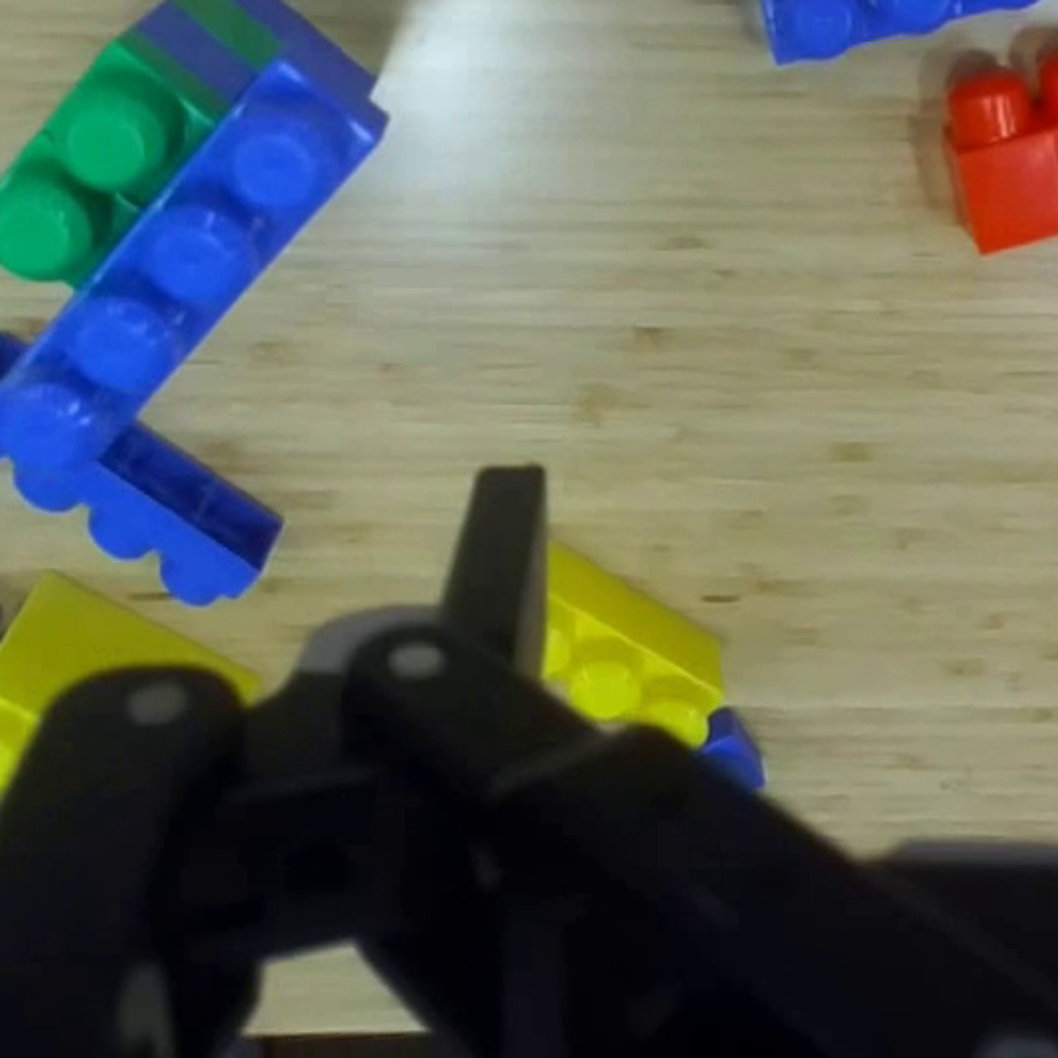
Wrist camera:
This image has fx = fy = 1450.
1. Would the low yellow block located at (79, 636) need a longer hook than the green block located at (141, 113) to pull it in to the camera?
Yes.
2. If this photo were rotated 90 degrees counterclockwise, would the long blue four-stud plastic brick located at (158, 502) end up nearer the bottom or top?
Bottom.
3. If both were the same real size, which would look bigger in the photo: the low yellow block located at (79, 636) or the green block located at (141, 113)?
The green block.
